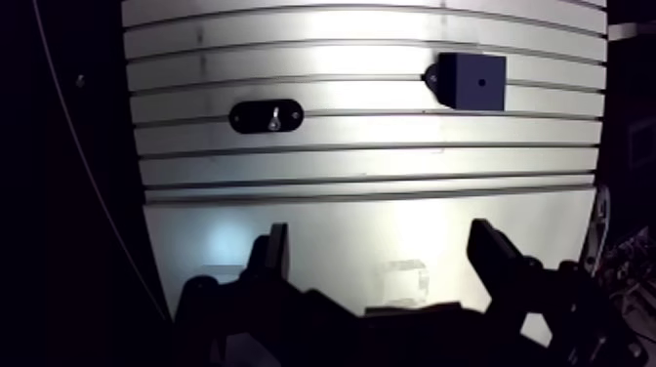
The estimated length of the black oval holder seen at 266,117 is 104mm.
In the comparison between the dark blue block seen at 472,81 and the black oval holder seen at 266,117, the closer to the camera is the dark blue block.
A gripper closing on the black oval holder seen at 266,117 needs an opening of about 45mm.
